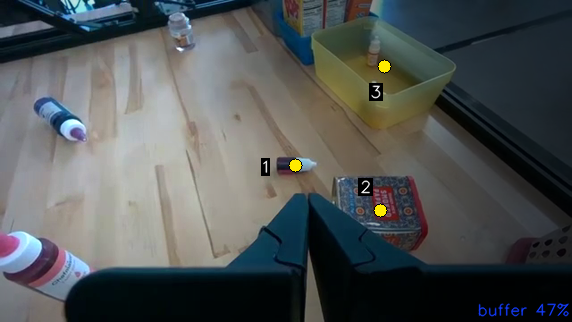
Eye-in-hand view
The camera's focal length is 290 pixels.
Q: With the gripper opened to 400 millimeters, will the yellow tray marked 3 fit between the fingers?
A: Yes.
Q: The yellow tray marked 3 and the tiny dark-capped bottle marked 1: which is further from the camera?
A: The yellow tray.
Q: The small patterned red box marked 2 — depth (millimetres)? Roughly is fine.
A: Roughly 273 millimeters.
